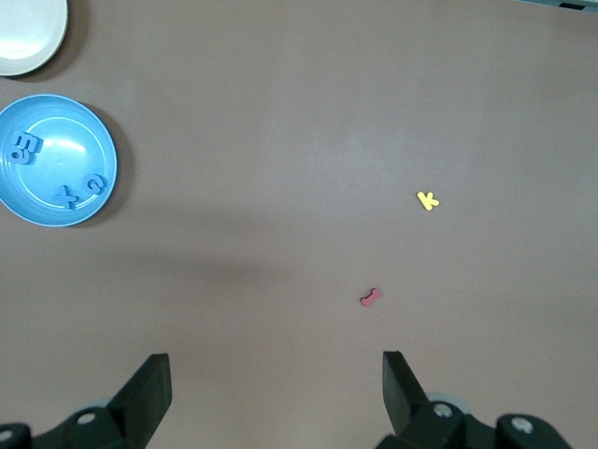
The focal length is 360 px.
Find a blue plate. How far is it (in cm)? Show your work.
Location: (57, 147)
Edges: (58, 95), (58, 225)
Size in pixels = 225 - 95 = 130 px
Real size ≈ 19.6 cm
Depth = focal length × real size / size in pixels = 360 × 19.6 / 130 = 54.3 cm
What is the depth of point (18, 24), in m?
0.545
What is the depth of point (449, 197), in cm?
58.7
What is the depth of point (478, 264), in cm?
60.0
